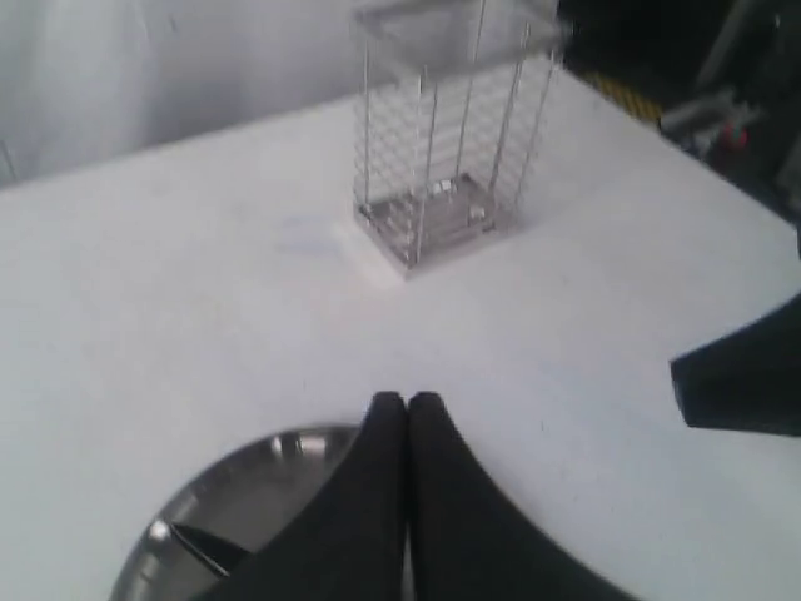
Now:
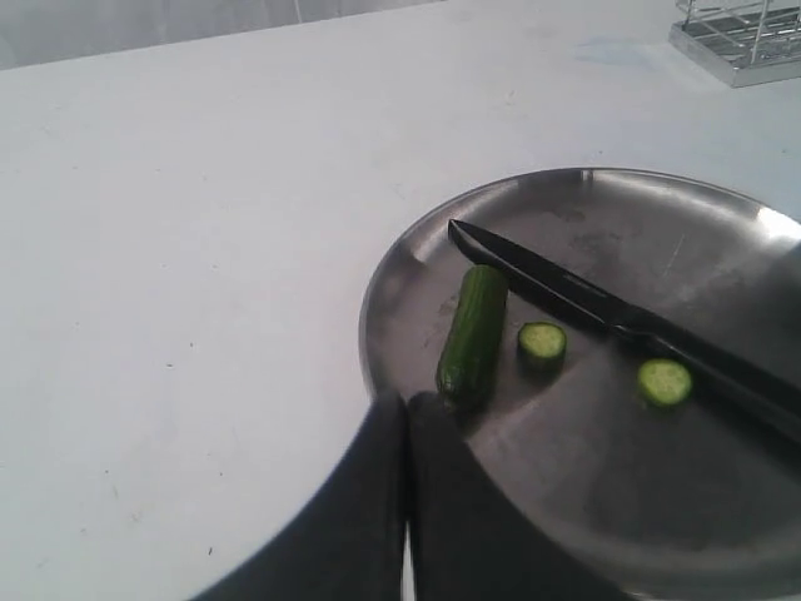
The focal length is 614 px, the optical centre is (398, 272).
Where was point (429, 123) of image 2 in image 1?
[141, 364]
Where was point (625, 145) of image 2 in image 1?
[326, 371]
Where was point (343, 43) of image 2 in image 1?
[27, 233]
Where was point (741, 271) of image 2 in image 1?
hidden
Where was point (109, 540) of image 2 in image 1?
out of view
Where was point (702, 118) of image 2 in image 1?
[385, 325]
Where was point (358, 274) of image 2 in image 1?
out of view
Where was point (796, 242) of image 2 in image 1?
hidden
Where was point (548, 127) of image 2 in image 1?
[259, 353]
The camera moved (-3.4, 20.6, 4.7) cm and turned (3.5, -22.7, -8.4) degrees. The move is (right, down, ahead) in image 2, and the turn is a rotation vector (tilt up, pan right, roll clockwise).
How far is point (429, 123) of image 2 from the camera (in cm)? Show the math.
Same point in image 1: (141, 364)
Lens distortion: small
With the camera's turn undone = (141, 364) rotated by (-3.5, 22.7, 8.4) degrees = (384, 375)
Disparity in y = 375 - 123 = 252 px
Pixels from centre = 375 - 272 = 103 px
Depth = (focal length × move down - pixels from centre × move ahead) / disparity = (614 × 20.6 - 103 × 4.7) / 252 = (12648.4 - 484.1) / 252 = 12164.3 / 252 = 48.3 cm
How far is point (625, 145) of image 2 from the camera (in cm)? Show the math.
Same point in image 1: (326, 371)
Lens distortion: small
With the camera's turn undone = (326, 371) rotated by (-3.5, 22.7, 8.4) degrees = (556, 420)
Disparity in y = 420 - 145 = 275 px
Pixels from centre = 420 - 272 = 148 px
Depth = (focal length × move down - pixels from centre × move ahead) / disparity = (614 × 20.6 - 148 × 4.7) / 275 = (12648.4 - 695.6) / 275 = 11952.8 / 275 = 43.5 cm
